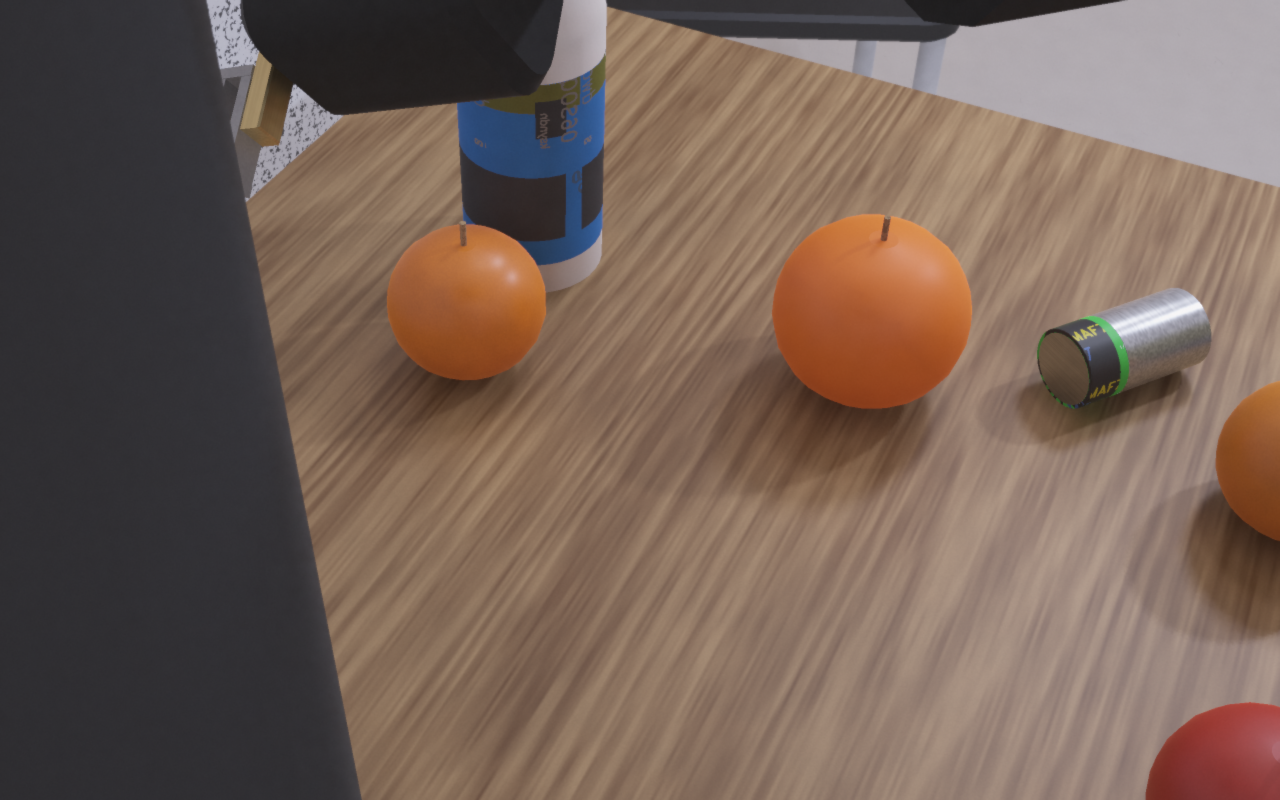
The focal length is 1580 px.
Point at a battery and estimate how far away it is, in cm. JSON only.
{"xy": [1123, 347], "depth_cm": 61.2}
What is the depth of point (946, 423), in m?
0.62
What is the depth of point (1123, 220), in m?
0.72
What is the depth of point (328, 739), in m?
0.21
